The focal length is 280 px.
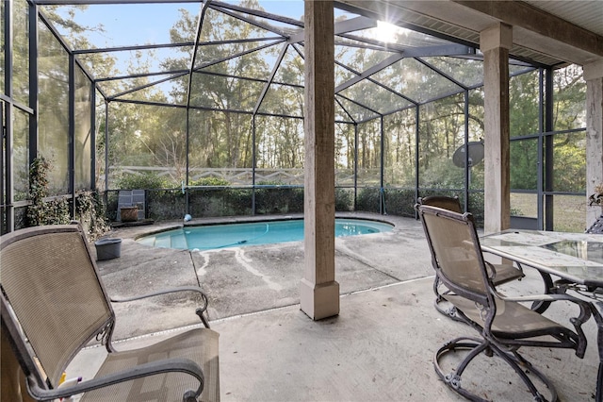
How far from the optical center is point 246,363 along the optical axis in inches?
70.2

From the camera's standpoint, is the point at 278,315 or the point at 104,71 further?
the point at 104,71

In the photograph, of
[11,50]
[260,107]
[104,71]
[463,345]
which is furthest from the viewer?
[260,107]

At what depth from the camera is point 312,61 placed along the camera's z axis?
2334 mm

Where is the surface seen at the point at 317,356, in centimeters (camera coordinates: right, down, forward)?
(10, 104, 186)

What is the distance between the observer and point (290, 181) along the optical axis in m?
10.3

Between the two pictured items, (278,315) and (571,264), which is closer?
(571,264)

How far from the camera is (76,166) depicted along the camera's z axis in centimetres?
548

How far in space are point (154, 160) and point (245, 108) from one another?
12.4 ft

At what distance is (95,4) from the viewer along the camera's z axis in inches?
152

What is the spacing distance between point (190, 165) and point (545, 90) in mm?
9206

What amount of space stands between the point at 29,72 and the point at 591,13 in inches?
282

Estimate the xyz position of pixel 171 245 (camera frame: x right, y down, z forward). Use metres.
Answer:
(-3.10, 1.06, 6.56)

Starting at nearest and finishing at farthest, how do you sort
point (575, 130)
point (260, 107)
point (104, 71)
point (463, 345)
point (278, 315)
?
1. point (463, 345)
2. point (278, 315)
3. point (575, 130)
4. point (104, 71)
5. point (260, 107)

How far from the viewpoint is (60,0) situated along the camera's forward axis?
368 cm

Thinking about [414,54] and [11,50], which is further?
[414,54]

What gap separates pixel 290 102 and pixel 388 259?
6.72 metres

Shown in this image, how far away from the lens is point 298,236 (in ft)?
26.2

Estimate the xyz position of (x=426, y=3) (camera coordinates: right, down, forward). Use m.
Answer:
(1.26, -2.00, 2.79)

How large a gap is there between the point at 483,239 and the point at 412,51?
501 centimetres

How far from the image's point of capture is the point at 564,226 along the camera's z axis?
516 cm

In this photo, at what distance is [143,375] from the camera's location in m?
0.81

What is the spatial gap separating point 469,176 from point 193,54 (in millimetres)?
7074
